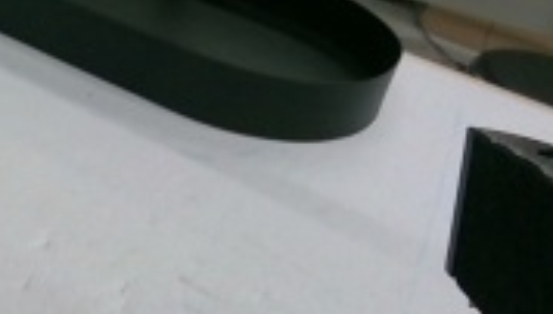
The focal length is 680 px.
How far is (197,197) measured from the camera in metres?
0.245

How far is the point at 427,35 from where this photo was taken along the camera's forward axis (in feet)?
8.363

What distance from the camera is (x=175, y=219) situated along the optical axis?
0.756 ft

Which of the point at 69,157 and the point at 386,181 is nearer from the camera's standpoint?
the point at 69,157

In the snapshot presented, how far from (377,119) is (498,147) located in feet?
0.801

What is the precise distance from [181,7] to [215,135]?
0.140 metres

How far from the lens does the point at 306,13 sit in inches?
16.06

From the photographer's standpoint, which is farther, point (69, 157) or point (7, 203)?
point (69, 157)

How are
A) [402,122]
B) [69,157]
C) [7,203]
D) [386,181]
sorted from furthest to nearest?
[402,122]
[386,181]
[69,157]
[7,203]

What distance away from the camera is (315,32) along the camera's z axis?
407 millimetres

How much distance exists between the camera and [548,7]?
186.9 centimetres

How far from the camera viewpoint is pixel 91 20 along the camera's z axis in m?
0.285

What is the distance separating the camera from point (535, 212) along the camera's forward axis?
0.095 meters

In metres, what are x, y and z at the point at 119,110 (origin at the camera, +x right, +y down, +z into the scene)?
(-0.066, -0.020, 0.280)

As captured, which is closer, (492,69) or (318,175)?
(318,175)

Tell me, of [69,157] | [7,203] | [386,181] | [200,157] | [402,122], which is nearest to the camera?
[7,203]

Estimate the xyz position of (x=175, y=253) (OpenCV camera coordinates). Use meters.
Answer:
(-0.033, 0.031, 0.215)

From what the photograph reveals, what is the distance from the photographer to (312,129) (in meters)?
0.301

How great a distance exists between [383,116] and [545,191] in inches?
10.18

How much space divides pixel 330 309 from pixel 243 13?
0.239 meters

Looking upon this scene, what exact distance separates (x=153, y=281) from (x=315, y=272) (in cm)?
5.6

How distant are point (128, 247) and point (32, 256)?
31 mm

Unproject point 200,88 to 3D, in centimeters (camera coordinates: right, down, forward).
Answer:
(-3.3, -2.9, 28.4)
